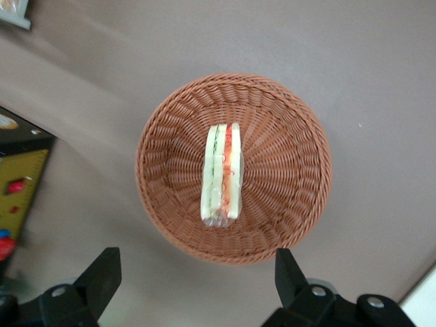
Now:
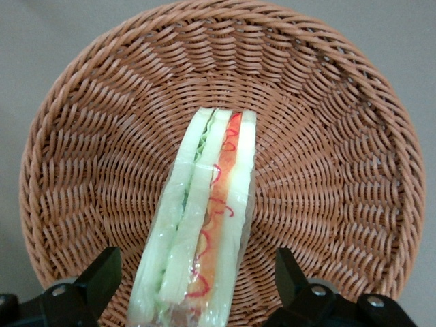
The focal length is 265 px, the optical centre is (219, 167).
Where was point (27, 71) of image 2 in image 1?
[119, 126]
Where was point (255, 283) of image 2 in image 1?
[261, 210]
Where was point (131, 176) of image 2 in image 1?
[183, 168]
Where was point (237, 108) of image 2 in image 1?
[229, 121]
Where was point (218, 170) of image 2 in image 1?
[224, 156]
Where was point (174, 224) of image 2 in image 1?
[210, 182]
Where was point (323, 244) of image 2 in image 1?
[293, 182]
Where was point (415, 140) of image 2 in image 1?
[316, 120]
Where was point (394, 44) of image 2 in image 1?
[308, 64]
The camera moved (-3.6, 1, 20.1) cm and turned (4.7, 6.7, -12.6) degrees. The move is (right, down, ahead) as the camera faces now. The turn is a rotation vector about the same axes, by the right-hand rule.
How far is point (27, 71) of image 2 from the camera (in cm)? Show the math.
Same point in image 1: (119, 126)
Lens distortion: small
Without the rotation = (119, 126) rotated by (-4.7, -6.7, 12.6) degrees = (93, 121)
Shift in x = 93 - 27 = 66 px
Pixels from centre = 93 - 219 = -126 px
Depth = (focal length * move right - pixels from centre * move ahead) / shift = (265 * (-3.6) - (-126) * 20.1) / 66 = (-954 - (-2532.6)) / 66 = 1578.6 / 66 = 23.9 cm
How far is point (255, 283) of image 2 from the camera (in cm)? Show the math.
Same point in image 1: (261, 210)
Lens distortion: small
Without the rotation = (261, 210) rotated by (-4.7, -6.7, 12.6) degrees = (218, 237)
Shift in y = 237 - 283 = -46 px
Pixels from centre = 237 - 167 = 70 px
Depth = (focal length * move down - pixels from centre * move ahead) / shift = (265 * 1 - 70 * 20.1) / (-46) = (265 - 1407) / (-46) = -1142 / (-46) = 24.8 cm
